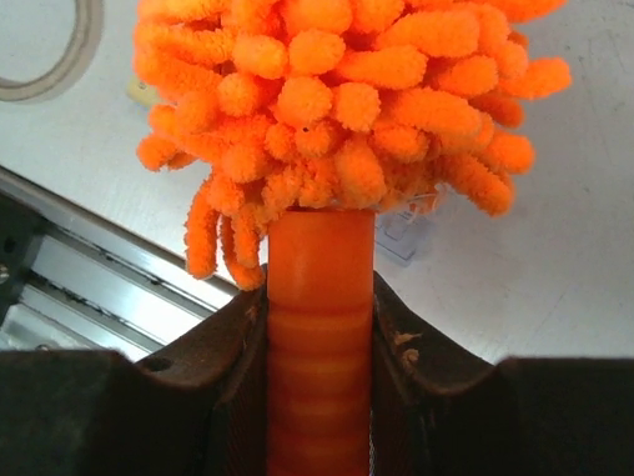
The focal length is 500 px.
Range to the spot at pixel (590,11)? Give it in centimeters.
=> 21.6 cm
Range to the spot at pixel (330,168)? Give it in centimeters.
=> 10.1 cm
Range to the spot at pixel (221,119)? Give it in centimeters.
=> 10.0 cm
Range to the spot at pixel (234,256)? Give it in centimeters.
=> 11.7 cm
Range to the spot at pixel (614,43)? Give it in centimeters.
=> 21.5 cm
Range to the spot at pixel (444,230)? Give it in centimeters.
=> 23.5 cm
